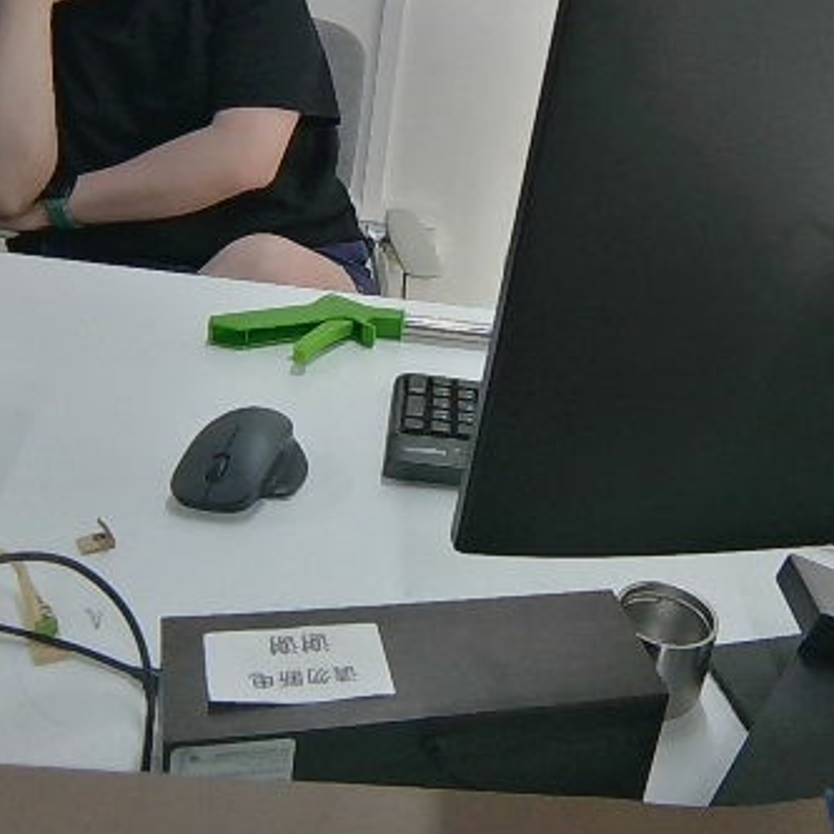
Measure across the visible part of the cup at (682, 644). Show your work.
Physical size: about 6.3 cm
Endpoints: (657, 582), (701, 692)
Apparent size = sqrt((701 - 657)^2 + (692 - 582)^2) = 118 px
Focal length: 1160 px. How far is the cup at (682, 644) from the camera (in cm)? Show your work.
Depth = focal length * physical size / apparent size = 1160 * 6.3 / 118 = 61.9 cm
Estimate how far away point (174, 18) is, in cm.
139.1
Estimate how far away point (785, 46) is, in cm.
42.7
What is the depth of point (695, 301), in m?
0.469
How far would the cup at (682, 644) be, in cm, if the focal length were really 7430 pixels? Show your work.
Depth = focal length * physical size / apparent size = 7430 * 6.3 / 118 = 396.7 cm
